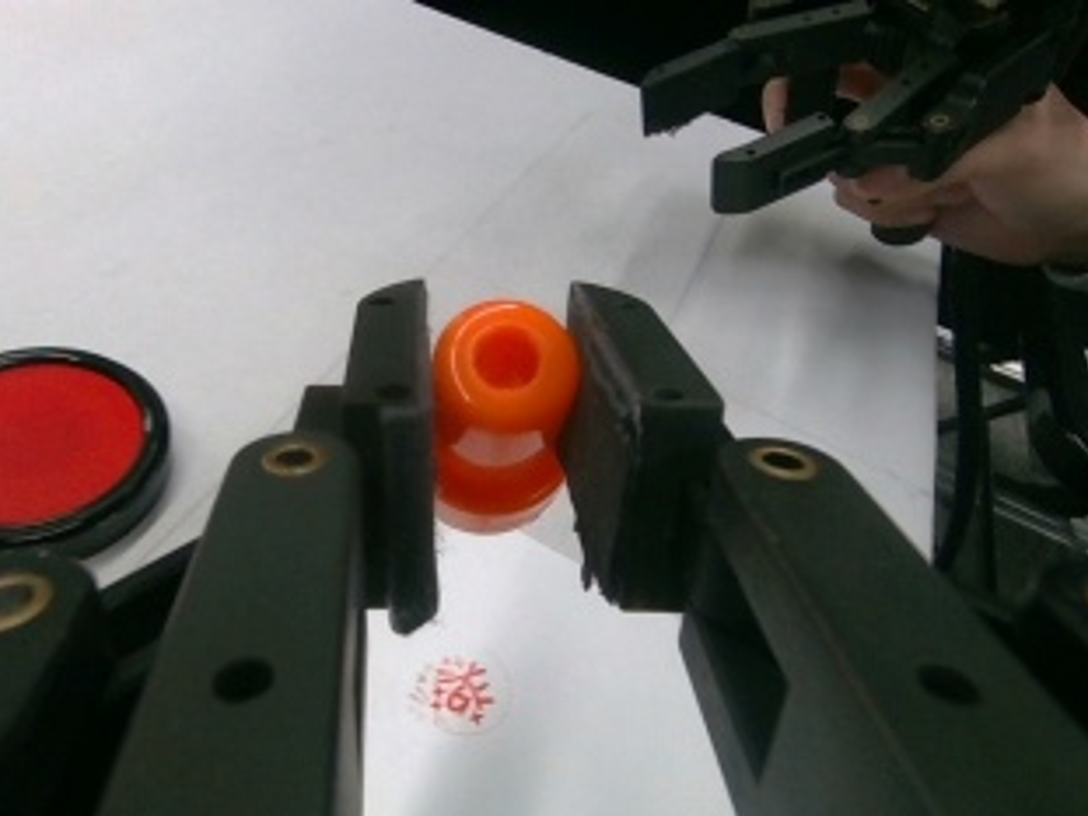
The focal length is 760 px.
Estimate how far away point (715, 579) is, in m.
0.078
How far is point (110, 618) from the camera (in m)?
0.069
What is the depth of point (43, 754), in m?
0.051
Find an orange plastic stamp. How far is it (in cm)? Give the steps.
Pixel: (502, 348)
Edges: (507, 302), (507, 527)
Span in the image = 527 - 302 = 225 px
Physical span ≈ 3.1 cm
Distance = focal length × physical span / span in the image = 760 × 3.1 / 225 = 10.5 cm
